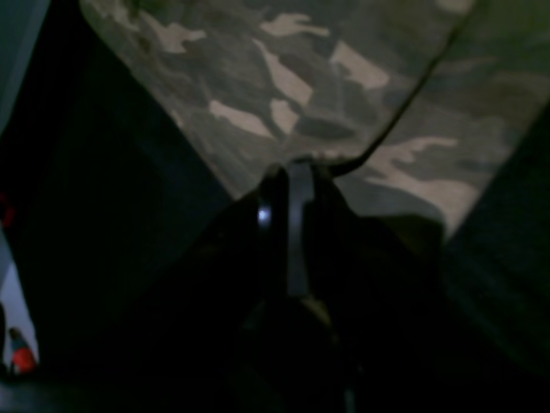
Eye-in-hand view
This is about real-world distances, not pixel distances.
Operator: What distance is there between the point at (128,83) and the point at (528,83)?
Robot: 26.4 centimetres
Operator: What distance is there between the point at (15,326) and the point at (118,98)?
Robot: 28.8 centimetres
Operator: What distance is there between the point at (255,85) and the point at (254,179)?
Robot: 4.9 centimetres
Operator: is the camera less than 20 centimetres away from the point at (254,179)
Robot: yes
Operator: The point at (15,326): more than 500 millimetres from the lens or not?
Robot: no
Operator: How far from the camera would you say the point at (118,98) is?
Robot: 26.6 centimetres
